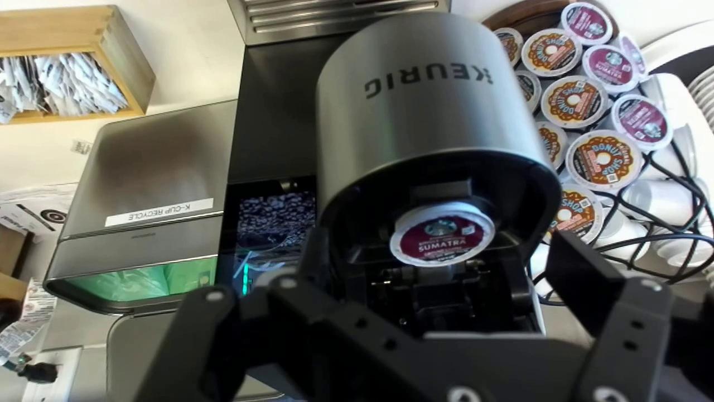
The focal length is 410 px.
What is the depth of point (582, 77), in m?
0.351
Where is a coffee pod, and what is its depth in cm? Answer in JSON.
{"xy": [444, 232], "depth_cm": 19.4}
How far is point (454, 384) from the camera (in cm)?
7.2
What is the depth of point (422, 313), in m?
0.226
